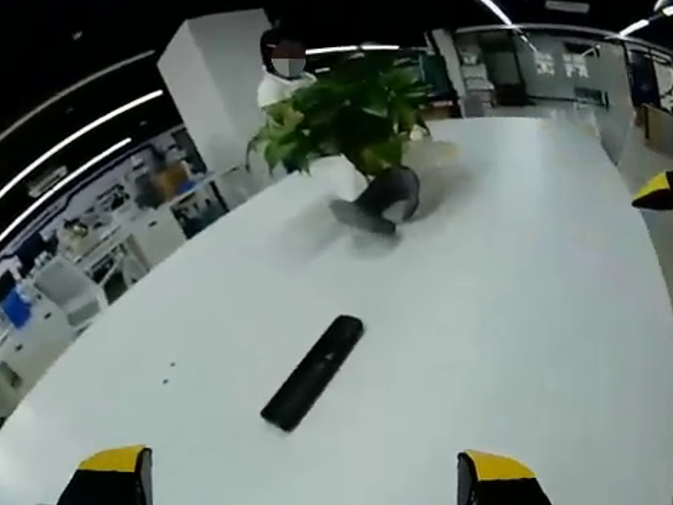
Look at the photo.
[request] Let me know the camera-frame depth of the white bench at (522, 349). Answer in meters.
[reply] 0.241 meters
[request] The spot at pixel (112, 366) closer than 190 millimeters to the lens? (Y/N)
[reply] N
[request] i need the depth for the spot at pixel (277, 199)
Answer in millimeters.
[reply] 926 millimeters
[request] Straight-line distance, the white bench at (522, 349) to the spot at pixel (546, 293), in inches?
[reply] 3.5 inches
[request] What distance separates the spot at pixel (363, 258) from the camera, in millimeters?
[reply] 470 millimeters
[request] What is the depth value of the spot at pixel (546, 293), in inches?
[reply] 11.2 inches
